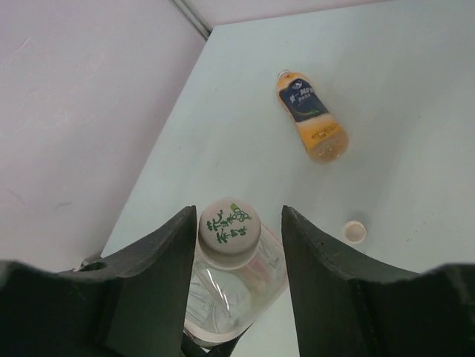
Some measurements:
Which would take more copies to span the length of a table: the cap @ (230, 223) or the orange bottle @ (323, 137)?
the cap
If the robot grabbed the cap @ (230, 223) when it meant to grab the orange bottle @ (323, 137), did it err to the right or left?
left
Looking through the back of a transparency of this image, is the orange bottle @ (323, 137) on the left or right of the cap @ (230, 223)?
left
